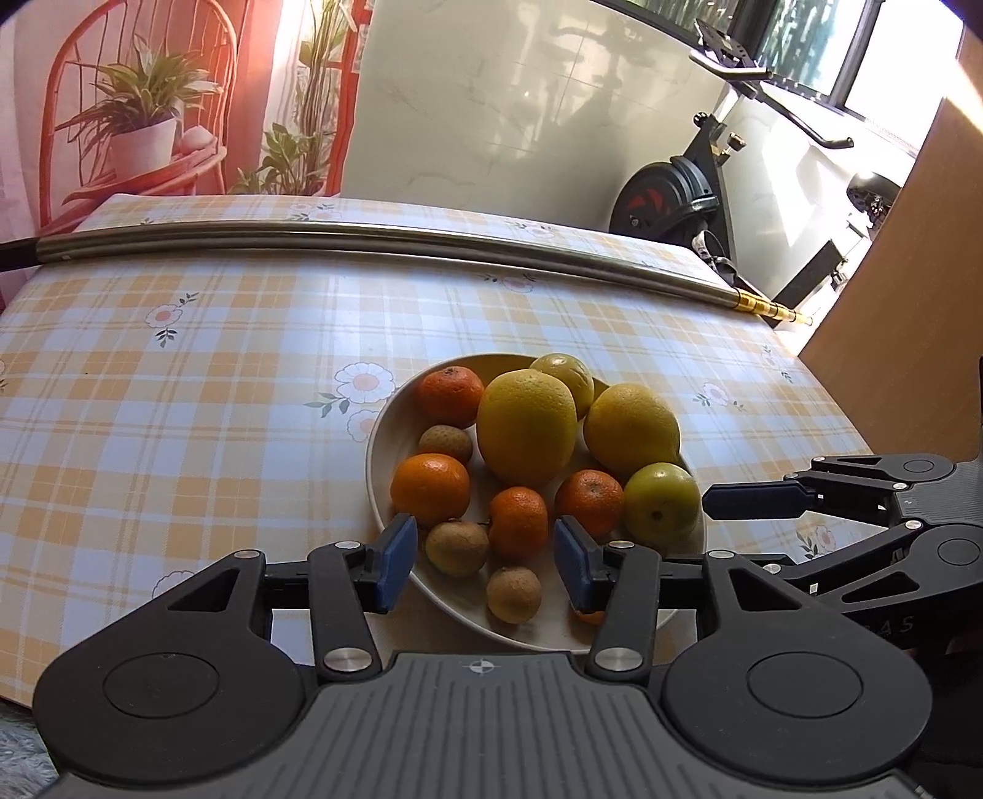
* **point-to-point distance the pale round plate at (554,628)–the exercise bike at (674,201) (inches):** 52.9
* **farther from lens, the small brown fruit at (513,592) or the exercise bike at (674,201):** exercise bike
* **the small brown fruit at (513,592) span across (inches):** 0.9
